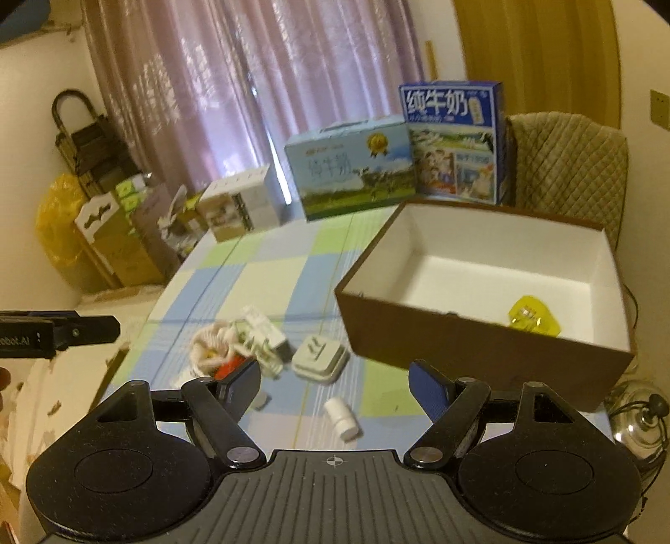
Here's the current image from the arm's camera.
Query: Give me the direct distance from the brown box at (460,347) to point (100,88). Give it in centimeters.
Result: 238.9 cm
Query: Estimate the distance from the camera to the brown box at (460,347). Give it in centimeters.
Result: 30.8 cm
Query: I need to know: is the small white tube at (342,418) nearer the camera than point (534,105) is?
Result: yes
